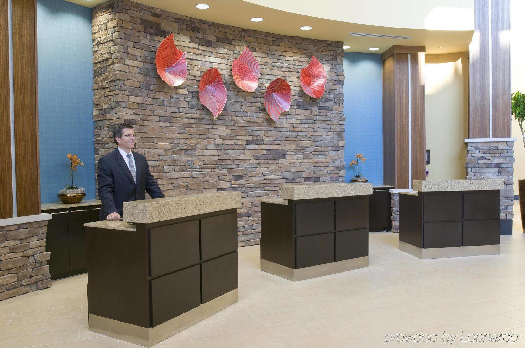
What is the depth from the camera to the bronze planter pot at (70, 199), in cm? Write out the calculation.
Edges: (58, 197), (85, 196)
Real span parallel to the image plane ≈ 32.4 cm
Span in the image = √((85 - 58)² + (197 - 196)²) = 27 px
Focal length ≈ 410 px
Depth = focal length × real span / span in the image = 410 × 32.4 / 27 = 492.0 cm
